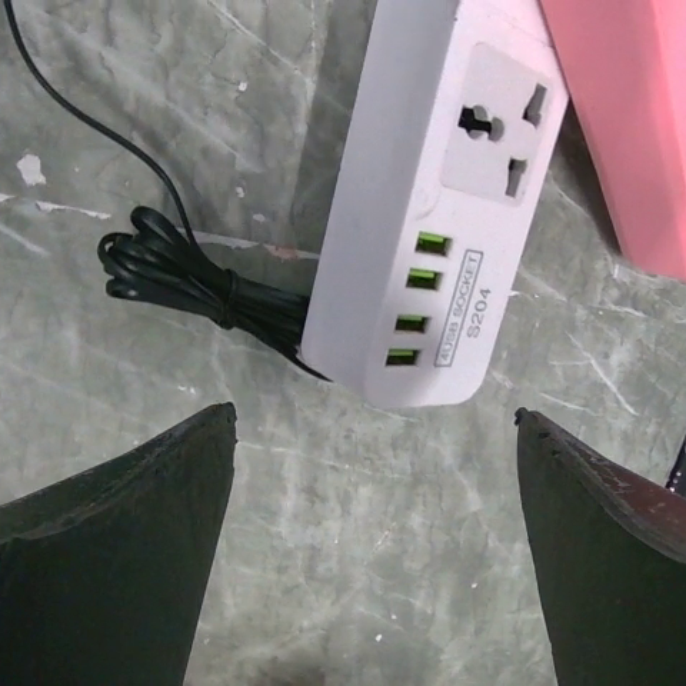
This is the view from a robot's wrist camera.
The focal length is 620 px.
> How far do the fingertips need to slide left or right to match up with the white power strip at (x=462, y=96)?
2.0 cm to the right
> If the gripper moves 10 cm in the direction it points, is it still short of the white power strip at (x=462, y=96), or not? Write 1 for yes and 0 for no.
0
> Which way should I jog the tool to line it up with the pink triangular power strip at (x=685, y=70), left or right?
right
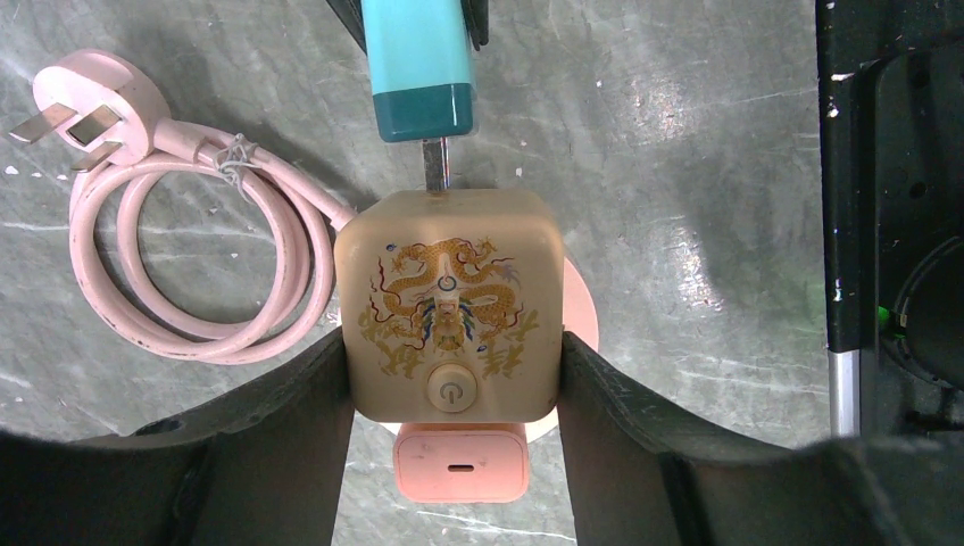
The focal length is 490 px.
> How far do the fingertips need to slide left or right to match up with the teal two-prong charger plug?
1.1 cm to the left
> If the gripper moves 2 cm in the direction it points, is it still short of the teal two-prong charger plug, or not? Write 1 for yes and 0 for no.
1
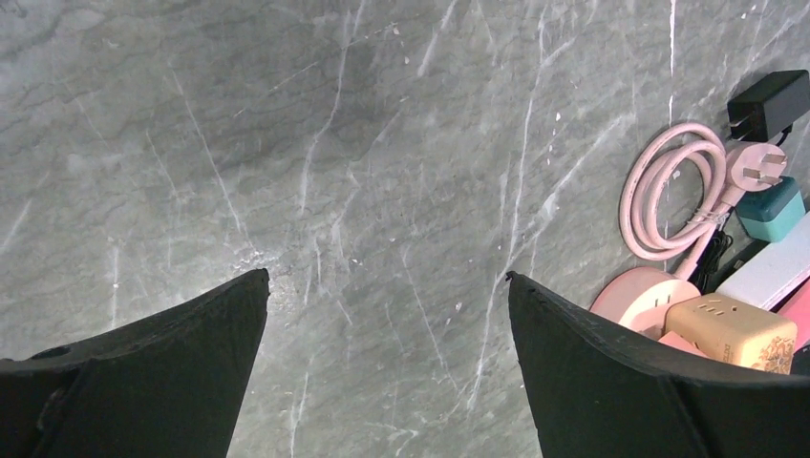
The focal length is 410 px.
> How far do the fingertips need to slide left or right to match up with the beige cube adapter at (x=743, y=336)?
23.3 cm to the right
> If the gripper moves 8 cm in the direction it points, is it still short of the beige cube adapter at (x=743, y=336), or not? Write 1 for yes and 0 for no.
0
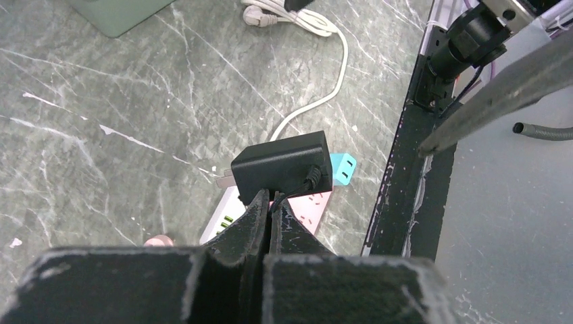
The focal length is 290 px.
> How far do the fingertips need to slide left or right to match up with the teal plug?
8.0 cm to the right
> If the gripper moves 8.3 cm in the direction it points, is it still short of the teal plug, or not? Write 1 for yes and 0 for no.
1
